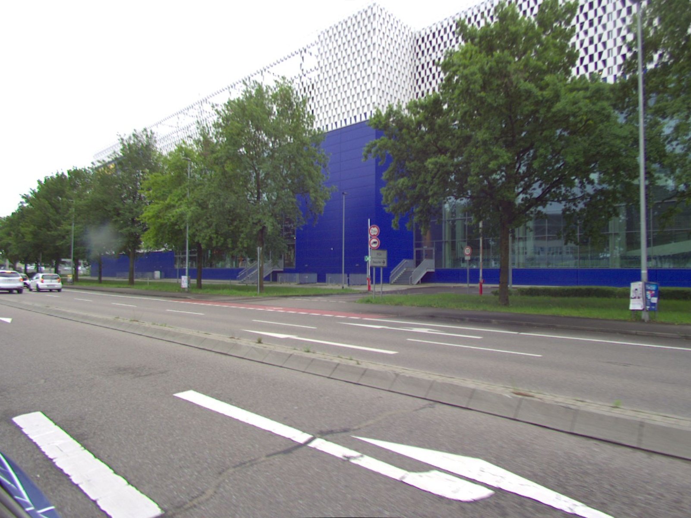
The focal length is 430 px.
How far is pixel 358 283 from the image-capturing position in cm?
4295

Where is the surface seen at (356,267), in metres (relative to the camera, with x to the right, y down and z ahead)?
(1.22, 0.92, 45.57)

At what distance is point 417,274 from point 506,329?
1275 inches

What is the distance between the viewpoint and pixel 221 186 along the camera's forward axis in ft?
102

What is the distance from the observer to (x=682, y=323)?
12568 mm

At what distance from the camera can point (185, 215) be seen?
102ft

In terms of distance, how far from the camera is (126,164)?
48.6m

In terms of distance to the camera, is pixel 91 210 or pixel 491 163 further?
pixel 91 210

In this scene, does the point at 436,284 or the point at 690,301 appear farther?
the point at 436,284

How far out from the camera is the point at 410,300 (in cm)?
2139

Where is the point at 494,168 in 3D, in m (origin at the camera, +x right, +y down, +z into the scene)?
(5.38, -3.16, 15.45)

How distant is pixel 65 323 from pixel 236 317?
504cm

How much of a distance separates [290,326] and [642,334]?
9.70m

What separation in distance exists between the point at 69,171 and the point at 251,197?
44626 millimetres

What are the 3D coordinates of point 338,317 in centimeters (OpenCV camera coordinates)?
(-25, 211, 1608)

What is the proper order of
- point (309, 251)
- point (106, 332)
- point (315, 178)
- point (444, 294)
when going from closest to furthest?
point (106, 332) → point (444, 294) → point (315, 178) → point (309, 251)

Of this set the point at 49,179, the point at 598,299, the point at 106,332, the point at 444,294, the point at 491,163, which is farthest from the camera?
the point at 49,179

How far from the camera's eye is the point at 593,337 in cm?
1074

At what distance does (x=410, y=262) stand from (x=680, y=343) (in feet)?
127

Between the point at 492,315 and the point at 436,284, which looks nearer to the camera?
the point at 492,315

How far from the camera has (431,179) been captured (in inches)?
731

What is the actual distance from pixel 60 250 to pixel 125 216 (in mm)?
26913

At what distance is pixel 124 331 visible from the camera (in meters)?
10.5
